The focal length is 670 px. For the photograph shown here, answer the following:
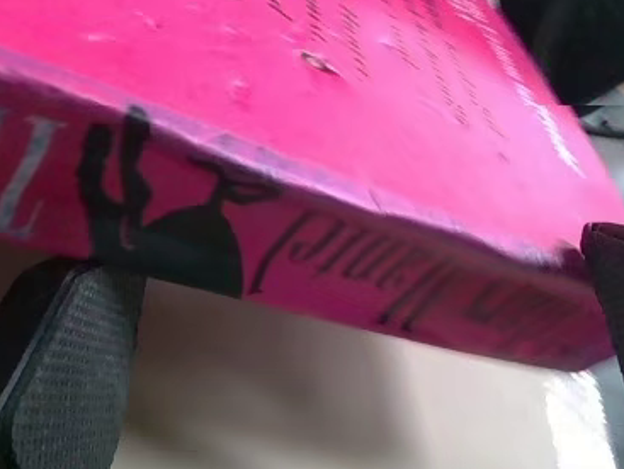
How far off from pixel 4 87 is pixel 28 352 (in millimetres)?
26

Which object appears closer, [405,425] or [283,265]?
[283,265]

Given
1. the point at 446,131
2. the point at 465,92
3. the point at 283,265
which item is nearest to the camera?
the point at 283,265

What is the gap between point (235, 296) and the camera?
0.286ft

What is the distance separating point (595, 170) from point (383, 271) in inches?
3.54

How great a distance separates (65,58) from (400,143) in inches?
2.01

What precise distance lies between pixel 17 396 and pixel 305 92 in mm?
55

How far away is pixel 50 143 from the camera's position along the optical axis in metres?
0.066

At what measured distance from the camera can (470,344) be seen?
112 millimetres

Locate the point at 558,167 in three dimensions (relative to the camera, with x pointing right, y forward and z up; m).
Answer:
(0.052, 0.142, 0.014)

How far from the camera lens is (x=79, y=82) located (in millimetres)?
66

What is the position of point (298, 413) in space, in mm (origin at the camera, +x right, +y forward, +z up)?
(-3, 132, -35)

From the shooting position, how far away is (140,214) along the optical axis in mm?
74

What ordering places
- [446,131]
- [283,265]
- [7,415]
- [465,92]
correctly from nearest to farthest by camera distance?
[7,415], [283,265], [446,131], [465,92]

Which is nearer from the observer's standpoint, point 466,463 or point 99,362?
point 99,362

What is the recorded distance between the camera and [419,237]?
0.090m

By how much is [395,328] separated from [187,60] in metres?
0.050

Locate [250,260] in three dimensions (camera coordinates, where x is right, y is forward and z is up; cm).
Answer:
(-0.8, 8.3, -0.3)

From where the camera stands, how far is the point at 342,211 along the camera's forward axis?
0.264 ft

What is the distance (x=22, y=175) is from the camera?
6.7 centimetres

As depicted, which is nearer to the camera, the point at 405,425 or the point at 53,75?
the point at 53,75

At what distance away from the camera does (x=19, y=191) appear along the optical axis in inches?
2.70

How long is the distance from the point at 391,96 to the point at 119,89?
55mm
